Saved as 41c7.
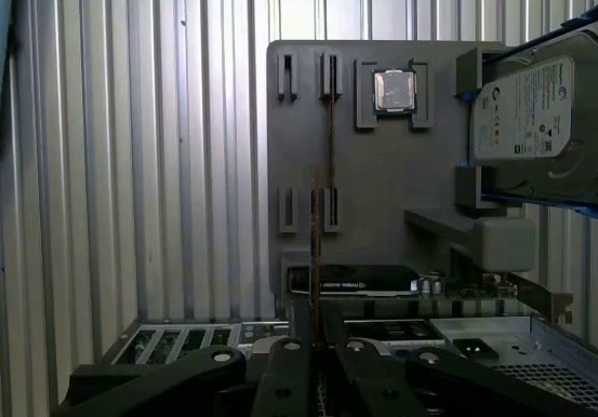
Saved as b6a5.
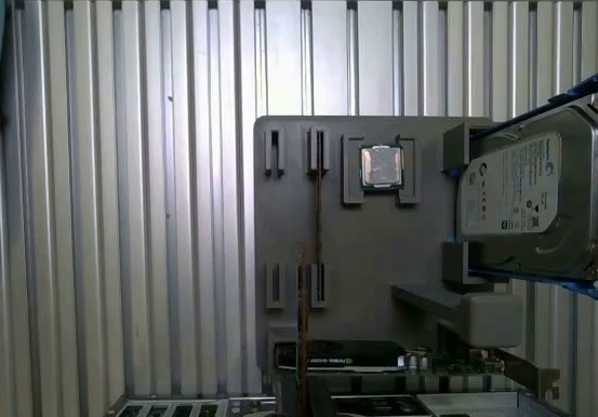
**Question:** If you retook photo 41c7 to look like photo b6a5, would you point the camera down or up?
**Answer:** Up.

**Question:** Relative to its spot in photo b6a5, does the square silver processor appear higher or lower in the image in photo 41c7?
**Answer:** Higher.

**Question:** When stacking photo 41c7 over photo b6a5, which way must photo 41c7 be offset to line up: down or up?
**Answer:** Down.

